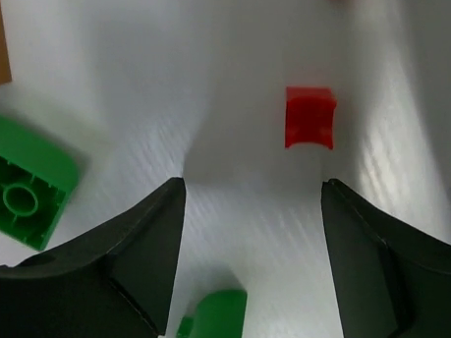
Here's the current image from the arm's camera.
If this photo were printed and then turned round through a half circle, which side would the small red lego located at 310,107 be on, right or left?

left

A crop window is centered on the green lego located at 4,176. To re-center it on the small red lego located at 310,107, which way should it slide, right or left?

right

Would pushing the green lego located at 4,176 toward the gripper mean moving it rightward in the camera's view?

yes

